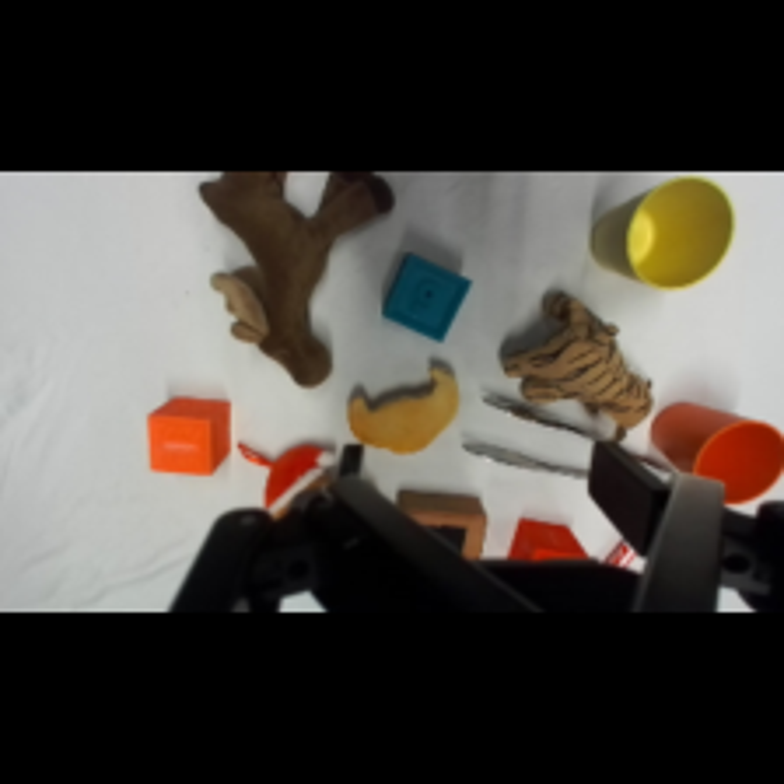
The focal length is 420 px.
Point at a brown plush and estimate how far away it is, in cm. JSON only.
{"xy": [271, 299], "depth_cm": 34.8}
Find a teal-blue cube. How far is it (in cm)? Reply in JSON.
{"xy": [425, 299], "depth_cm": 35.1}
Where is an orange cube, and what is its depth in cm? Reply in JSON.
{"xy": [187, 435], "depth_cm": 37.7}
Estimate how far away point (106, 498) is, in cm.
45.0
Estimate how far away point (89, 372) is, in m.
0.412
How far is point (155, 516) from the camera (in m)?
0.458
